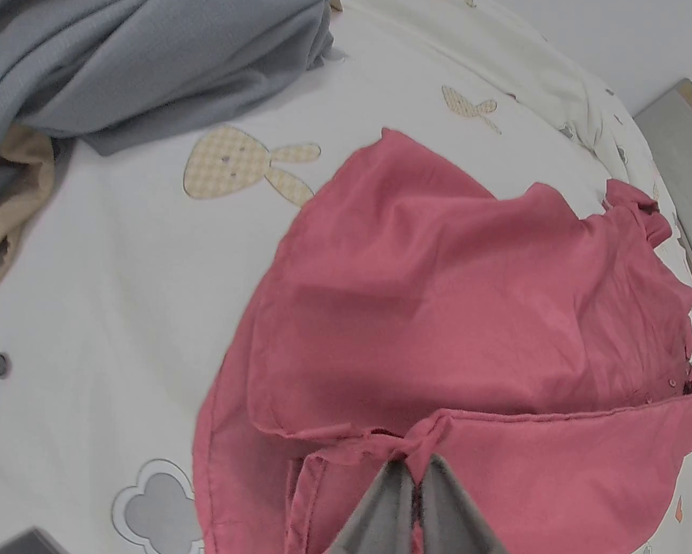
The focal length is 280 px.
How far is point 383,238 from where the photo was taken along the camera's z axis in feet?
0.472

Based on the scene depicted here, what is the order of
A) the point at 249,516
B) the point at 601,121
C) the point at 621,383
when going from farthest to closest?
the point at 601,121 → the point at 621,383 → the point at 249,516

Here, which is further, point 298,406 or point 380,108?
point 380,108

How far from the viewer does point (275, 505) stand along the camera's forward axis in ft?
0.291

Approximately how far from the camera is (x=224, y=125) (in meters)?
0.170

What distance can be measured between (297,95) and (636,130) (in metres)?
0.966

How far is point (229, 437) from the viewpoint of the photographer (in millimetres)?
99

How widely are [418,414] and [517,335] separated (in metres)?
0.084

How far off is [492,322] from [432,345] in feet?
0.151

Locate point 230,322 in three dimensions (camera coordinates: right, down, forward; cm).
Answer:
(-5.2, 1.9, 12.2)

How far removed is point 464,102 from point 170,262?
0.330m

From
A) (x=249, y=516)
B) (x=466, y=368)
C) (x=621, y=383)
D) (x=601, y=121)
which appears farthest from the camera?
(x=601, y=121)

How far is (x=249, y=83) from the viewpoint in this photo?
164 mm

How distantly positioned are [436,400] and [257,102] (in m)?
0.217

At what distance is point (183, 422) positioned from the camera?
0.327 ft

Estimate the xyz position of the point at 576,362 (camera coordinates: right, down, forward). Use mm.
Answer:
(156, 56, 141)

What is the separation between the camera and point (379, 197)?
151mm

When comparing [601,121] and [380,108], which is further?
[601,121]

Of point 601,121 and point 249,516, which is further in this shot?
point 601,121

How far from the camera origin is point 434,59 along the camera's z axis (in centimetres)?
31.7

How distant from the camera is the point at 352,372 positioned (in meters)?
0.118

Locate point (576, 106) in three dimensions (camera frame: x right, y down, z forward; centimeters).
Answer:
(37.8, -32.1, 34.0)

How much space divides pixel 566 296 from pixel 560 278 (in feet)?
0.058
